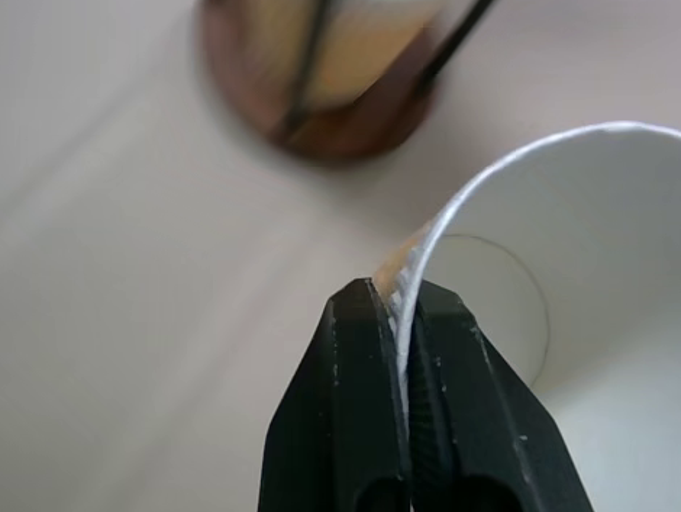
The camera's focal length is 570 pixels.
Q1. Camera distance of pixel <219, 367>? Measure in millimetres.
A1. That's 213mm.

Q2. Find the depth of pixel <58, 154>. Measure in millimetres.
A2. It's roughly 212mm from the lens.

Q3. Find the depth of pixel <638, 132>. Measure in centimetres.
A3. Estimated at 7.5cm.

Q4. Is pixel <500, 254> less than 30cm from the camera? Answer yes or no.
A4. yes

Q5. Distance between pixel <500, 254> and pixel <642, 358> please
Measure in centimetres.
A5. It's about 3.6cm.

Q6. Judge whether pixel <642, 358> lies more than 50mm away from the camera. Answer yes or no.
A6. yes

